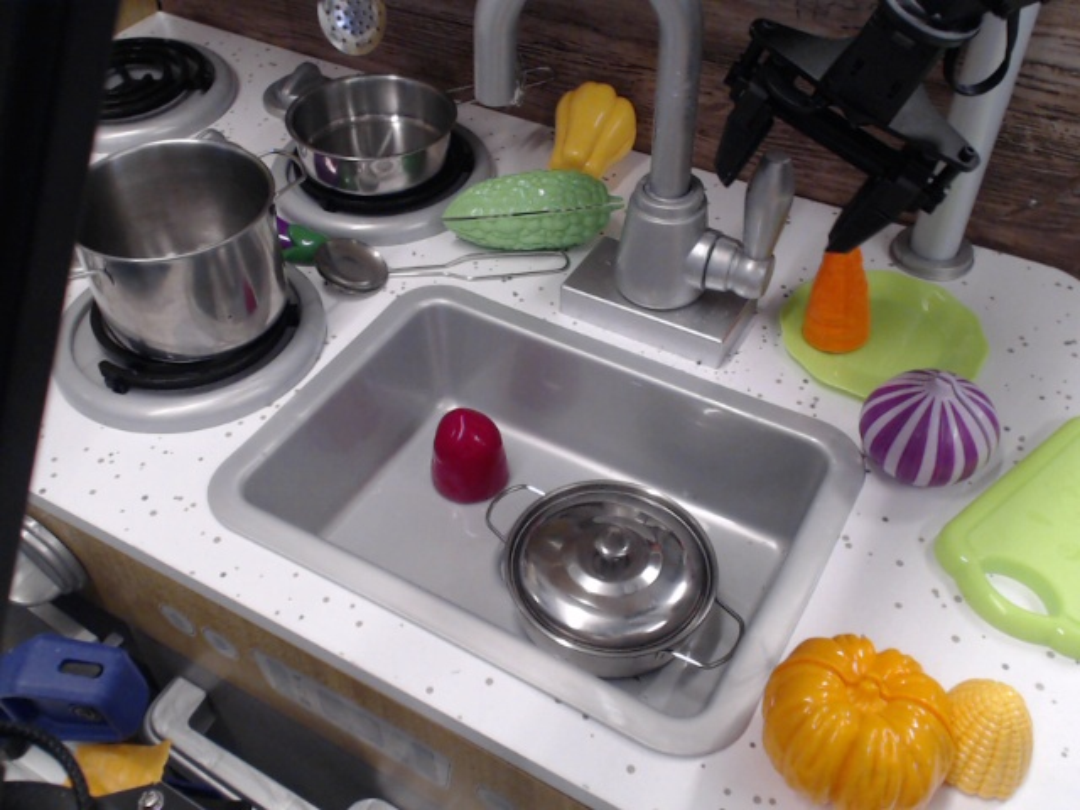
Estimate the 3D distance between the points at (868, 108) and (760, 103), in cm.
4.3
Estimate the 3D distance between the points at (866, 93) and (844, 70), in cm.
1.2
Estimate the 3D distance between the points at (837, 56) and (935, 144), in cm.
5.2
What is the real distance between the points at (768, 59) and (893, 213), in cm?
8.1
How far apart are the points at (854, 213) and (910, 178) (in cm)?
3.2
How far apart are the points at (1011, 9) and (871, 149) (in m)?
0.075
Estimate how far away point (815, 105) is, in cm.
42.0
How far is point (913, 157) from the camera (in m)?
0.409
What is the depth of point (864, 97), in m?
0.393
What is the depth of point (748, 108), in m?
0.418
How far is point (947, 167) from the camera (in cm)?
40.6
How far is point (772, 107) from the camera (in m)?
0.412
